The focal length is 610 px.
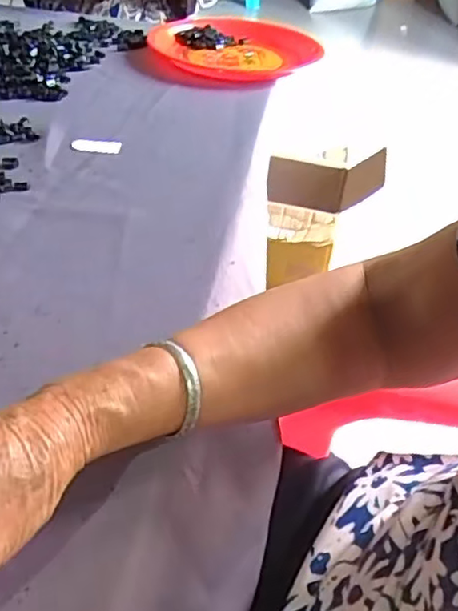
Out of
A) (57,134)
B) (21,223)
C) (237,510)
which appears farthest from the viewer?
(57,134)

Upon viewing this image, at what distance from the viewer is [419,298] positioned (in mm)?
349

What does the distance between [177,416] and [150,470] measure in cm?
4.2

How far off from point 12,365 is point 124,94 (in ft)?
1.53

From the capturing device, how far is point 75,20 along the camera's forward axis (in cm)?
99.7

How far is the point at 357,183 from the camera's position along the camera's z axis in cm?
124.6

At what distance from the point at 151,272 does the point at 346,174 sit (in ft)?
2.78

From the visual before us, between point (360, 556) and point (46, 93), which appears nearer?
point (360, 556)

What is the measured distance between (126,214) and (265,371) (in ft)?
0.83

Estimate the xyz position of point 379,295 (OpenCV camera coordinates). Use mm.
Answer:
(87, -6, 355)

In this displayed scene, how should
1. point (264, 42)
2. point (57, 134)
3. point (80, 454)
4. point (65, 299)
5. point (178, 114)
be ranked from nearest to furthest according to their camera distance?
point (80, 454), point (65, 299), point (57, 134), point (178, 114), point (264, 42)

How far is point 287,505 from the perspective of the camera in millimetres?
459

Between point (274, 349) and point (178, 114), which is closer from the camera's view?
point (274, 349)

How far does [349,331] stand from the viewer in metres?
0.36

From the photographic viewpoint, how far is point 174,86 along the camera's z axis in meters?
0.80

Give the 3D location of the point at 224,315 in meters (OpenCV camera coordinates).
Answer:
(-0.003, 0.005, 0.373)

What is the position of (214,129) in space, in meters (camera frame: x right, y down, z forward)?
(-0.018, -0.208, 0.706)

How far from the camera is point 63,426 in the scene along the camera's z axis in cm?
29.0

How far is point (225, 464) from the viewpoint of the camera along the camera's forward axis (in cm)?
40.2

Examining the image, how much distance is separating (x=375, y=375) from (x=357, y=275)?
0.06 metres

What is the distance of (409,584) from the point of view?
0.29m

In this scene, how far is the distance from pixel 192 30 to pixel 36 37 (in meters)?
0.25

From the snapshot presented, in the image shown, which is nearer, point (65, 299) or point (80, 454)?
point (80, 454)
